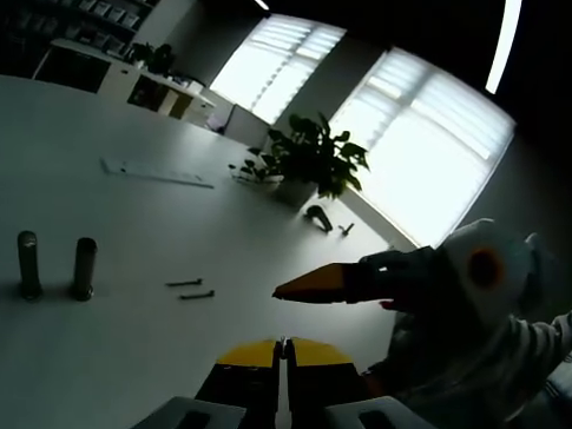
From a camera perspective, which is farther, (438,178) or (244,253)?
(438,178)

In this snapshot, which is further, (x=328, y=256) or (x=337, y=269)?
(x=328, y=256)

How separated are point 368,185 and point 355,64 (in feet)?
5.000

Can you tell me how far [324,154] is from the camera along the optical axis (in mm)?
921

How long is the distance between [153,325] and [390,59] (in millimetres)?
3264

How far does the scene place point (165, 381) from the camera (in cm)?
16.9

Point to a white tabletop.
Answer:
(27,178)

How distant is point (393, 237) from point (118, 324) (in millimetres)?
2481

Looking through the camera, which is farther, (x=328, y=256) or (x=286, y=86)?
(x=286, y=86)

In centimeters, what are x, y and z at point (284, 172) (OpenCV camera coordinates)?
(-0.4, -14.7, 87.2)

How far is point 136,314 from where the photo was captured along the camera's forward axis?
0.686 ft

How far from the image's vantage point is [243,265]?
417mm

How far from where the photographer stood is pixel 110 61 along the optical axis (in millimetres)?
1728

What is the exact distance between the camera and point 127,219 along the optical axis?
315 millimetres

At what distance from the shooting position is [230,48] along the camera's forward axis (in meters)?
3.623

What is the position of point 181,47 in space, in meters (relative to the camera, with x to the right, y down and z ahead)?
(-2.107, -3.483, 3.991)

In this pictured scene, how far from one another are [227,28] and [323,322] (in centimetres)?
512.5

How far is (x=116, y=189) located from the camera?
350mm
